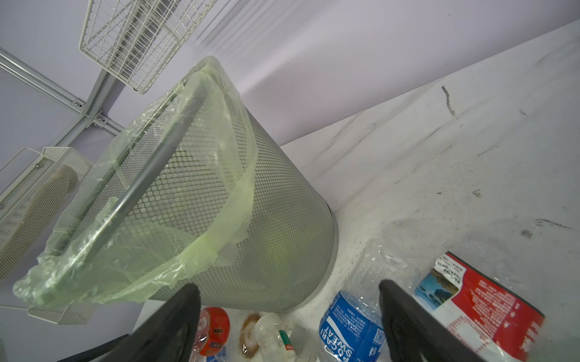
What's the distance between the gripper's fingertips and the red-labelled bottle near [479, 301]? No need to be exact. -> approx. 190 millimeters
What's the distance between the gripper's fingertips and the blue-labelled bottle near [351, 328]? No need to be exact. -> approx. 164 millimeters
